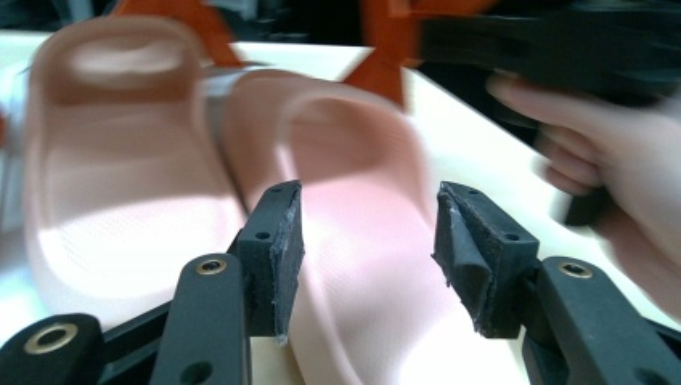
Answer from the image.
<question>I want to know how far pixel (662, 145) is from the camera. Tell me briefly.</question>
<answer>Close to 0.137m.</answer>
<question>For this photo, is pixel (97, 278) or pixel (426, 138) closer to the camera? Tell me briefly.</question>
<answer>I'd say pixel (97, 278).</answer>
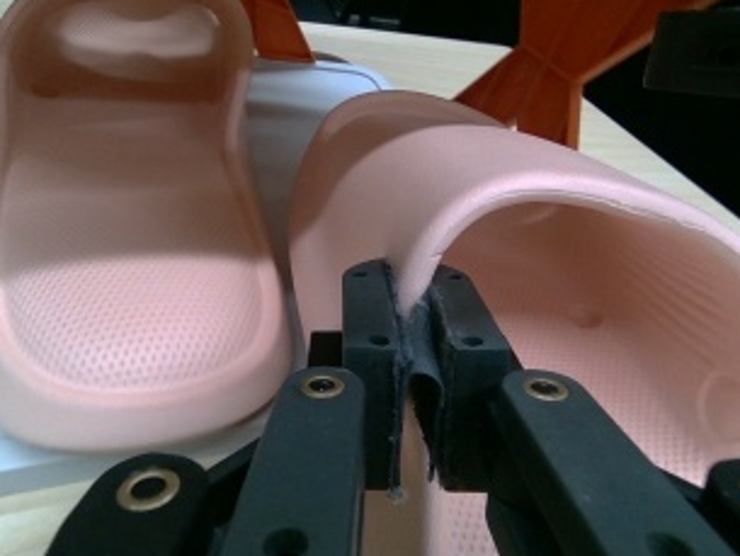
<question>I want to know how far pixel (297, 47) is from the camera. Tell me briefly.</question>
<answer>Close to 0.340m.</answer>
<question>For this photo, is pixel (498, 112) or pixel (57, 341) closer to the camera? Tell me briefly.</question>
<answer>I'd say pixel (57, 341).</answer>
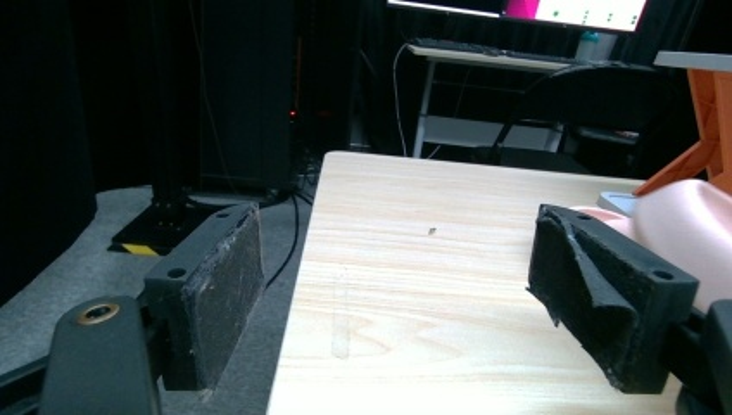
<question>I want to know how far pixel (308, 56) is from the camera. Tell me briefly.</question>
<answer>Close to 2.004m.</answer>
<question>For this photo, is pixel (266, 44) or pixel (71, 63) closer to the camera? Tell me briefly.</question>
<answer>I'd say pixel (71, 63).</answer>
